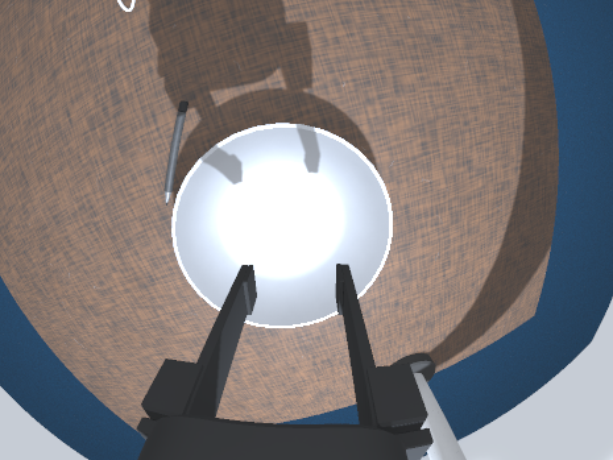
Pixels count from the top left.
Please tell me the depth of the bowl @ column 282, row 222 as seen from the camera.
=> about 0.248 metres
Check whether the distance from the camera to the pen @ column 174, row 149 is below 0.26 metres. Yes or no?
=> yes
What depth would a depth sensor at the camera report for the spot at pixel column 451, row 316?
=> about 0.340 metres
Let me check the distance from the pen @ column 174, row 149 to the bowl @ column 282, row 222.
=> about 0.116 metres
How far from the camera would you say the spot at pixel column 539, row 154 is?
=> about 0.261 metres
